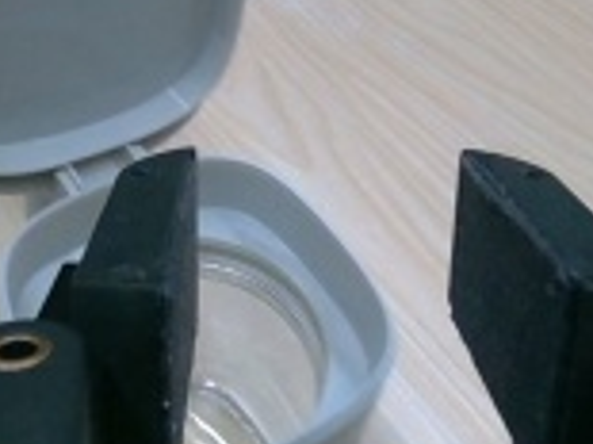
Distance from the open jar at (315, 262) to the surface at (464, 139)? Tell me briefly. About 19.9 centimetres, straight-line.
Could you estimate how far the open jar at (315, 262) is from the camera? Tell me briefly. About 19.3 centimetres.
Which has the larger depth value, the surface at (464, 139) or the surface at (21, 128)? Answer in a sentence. The surface at (464, 139) is further away.
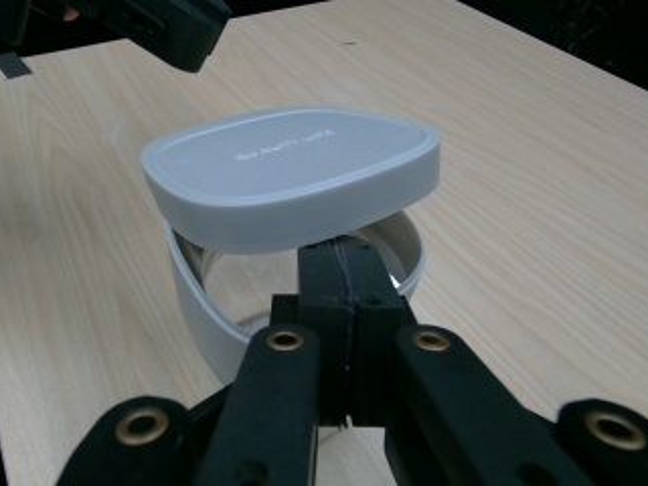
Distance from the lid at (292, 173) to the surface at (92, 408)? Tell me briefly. About 15.9 centimetres, straight-line.
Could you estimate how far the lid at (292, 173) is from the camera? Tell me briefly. About 10.5 centimetres.
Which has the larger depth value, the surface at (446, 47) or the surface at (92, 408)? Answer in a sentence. The surface at (446, 47) is further away.
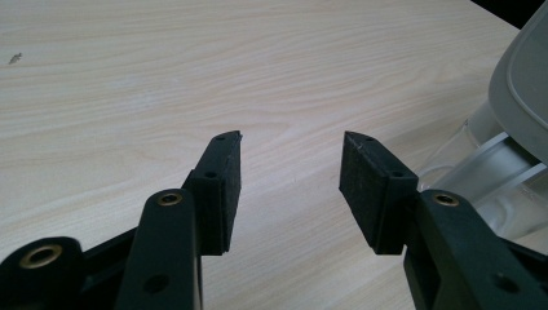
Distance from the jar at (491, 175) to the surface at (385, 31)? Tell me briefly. About 31.2 centimetres, straight-line.
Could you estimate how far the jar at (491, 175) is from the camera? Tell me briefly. About 13.4 centimetres.
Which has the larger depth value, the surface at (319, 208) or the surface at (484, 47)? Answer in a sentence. The surface at (484, 47) is further away.
